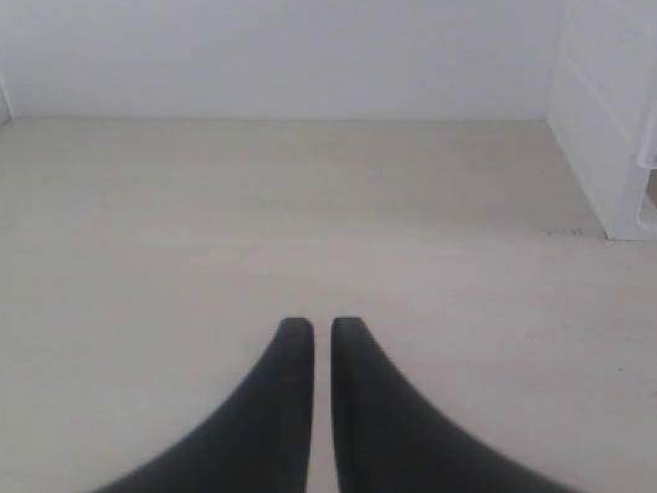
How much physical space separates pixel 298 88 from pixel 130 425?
0.397 metres

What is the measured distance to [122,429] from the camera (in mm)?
307

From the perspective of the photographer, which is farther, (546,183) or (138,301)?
(546,183)

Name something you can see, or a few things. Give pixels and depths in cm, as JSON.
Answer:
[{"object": "counter", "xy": [243, 223], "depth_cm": 46.2}]

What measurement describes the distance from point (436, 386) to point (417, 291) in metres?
0.079

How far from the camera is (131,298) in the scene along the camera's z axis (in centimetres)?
39.1

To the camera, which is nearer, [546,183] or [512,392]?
[512,392]

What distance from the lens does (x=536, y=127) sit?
59.2 centimetres

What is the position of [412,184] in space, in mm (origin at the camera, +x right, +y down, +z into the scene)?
(70, -52, 504)

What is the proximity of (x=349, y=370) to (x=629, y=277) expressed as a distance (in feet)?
1.164

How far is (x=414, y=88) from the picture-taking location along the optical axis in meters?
0.599

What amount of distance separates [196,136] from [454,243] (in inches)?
11.74

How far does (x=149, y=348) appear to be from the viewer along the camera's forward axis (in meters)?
0.354

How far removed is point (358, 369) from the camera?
9.4cm

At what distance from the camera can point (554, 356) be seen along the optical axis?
339mm

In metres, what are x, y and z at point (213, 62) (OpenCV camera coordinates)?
(-0.115, -0.185, 0.601)

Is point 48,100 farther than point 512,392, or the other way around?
point 48,100

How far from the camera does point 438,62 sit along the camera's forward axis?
1.914 feet
